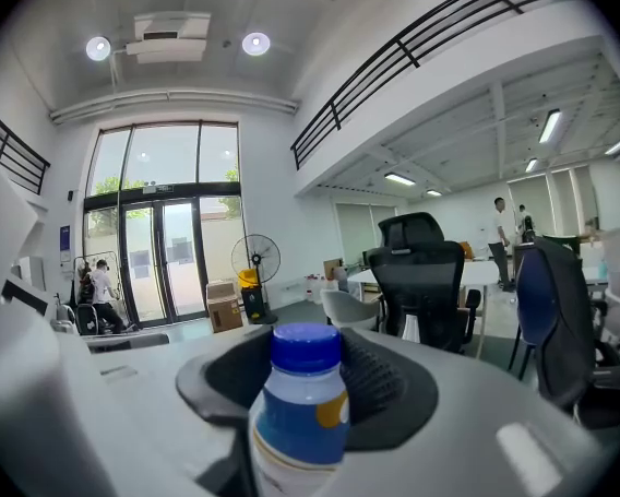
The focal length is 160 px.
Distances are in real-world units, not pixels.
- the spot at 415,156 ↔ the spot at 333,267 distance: 3.1 m.
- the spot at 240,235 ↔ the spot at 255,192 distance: 1.0 m.
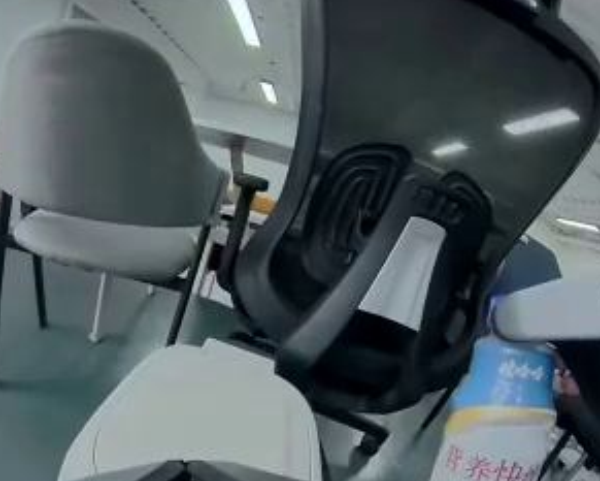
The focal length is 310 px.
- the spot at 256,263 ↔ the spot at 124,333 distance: 0.8 m.
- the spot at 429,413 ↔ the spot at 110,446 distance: 1.3 m.
